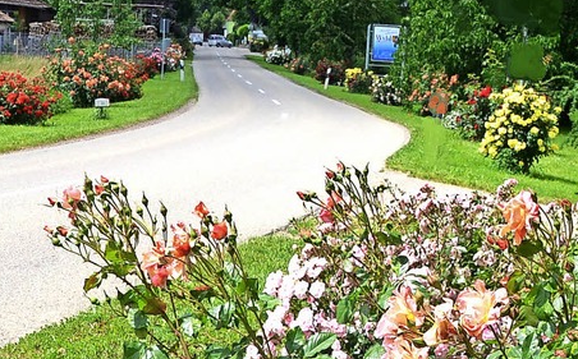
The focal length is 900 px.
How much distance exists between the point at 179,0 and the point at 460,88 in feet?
185

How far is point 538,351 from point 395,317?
1.64ft

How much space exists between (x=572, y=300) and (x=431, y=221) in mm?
1821

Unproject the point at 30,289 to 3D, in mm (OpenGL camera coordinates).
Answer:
(-1805, -767, -6291)

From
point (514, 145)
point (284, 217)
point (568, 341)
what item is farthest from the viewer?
point (514, 145)

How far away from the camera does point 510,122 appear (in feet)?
44.7

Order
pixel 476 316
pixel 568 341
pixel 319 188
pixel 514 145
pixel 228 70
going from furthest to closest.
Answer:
pixel 228 70
pixel 514 145
pixel 319 188
pixel 568 341
pixel 476 316

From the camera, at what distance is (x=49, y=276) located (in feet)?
21.9

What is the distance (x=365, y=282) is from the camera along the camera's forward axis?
270 cm

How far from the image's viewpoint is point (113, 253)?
1979 mm

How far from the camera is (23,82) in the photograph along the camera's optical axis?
1837cm

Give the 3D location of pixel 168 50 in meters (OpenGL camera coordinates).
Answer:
(-5.67, 6.06, -42.49)

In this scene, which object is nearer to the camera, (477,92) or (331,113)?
(477,92)

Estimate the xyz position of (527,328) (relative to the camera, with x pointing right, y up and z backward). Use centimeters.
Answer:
(56, -35, -209)

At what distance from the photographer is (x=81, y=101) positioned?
76.7ft

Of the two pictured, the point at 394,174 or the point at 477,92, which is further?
the point at 477,92

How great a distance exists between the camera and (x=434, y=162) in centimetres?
1389

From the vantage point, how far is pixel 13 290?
6.24 metres

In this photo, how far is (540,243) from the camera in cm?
186

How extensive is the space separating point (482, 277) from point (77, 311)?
2.87 metres

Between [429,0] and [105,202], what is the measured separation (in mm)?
1184

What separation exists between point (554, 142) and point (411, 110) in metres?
8.26

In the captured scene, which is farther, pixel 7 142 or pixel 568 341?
pixel 7 142
